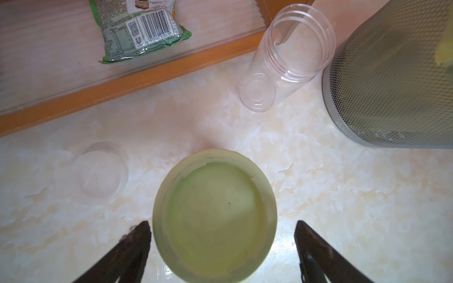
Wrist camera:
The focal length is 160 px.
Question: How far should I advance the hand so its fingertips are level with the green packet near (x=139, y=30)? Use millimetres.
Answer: 177 millimetres

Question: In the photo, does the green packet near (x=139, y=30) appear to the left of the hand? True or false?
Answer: true

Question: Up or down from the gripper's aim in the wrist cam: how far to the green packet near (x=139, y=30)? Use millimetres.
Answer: up 113 millimetres

